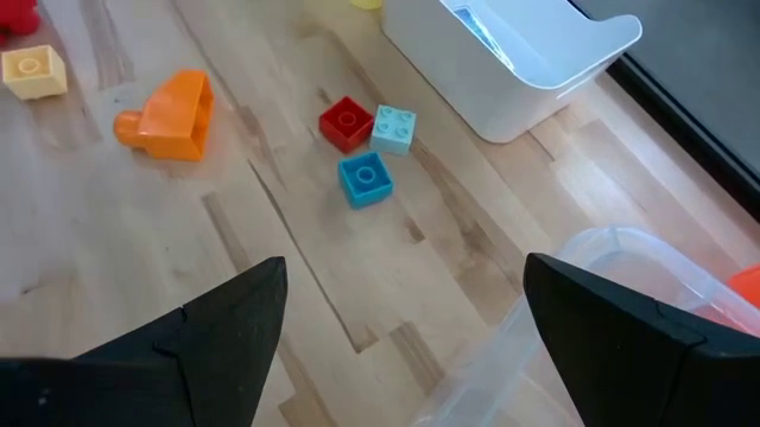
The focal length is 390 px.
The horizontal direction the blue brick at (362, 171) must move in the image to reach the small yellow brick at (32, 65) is left.
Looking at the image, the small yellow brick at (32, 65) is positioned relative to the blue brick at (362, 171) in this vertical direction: up.
